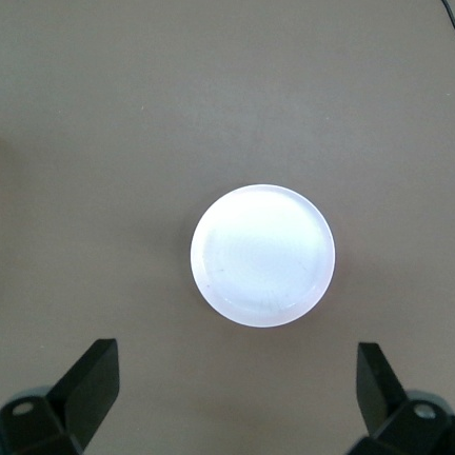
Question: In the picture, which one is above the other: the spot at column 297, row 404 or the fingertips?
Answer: The fingertips.

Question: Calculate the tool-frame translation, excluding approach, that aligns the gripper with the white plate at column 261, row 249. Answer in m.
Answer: Right 0.006 meters, down 0.042 meters.

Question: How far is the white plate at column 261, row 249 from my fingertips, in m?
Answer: 0.371 meters.

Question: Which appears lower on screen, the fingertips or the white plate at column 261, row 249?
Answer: The fingertips.

